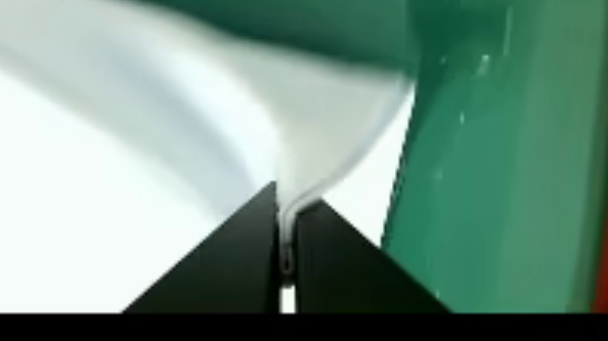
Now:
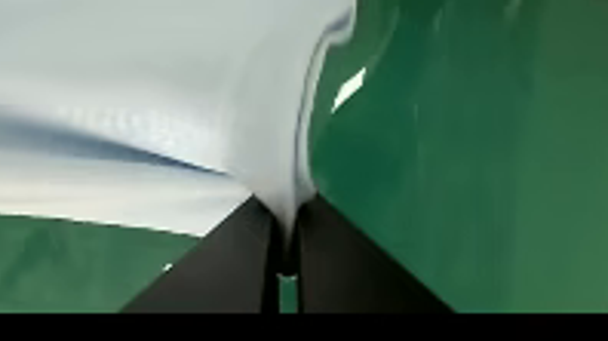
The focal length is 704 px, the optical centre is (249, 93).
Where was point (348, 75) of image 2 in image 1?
out of view
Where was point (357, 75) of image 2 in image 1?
out of view
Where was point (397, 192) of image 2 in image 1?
out of view
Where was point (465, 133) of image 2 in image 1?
out of view
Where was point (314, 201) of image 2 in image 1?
on the gripper
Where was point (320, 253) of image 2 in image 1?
on the gripper
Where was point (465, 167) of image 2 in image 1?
out of view
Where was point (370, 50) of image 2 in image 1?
out of view
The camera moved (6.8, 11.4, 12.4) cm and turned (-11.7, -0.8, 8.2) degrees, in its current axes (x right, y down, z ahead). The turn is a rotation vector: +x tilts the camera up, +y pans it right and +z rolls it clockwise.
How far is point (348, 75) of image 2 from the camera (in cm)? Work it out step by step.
Same point in image 1: out of view, so can't triangulate
Depth by eye ≈ 28.9 cm
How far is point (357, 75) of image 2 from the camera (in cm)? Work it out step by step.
Same point in image 1: out of view, so can't triangulate
Depth by eye ≈ 28.9 cm
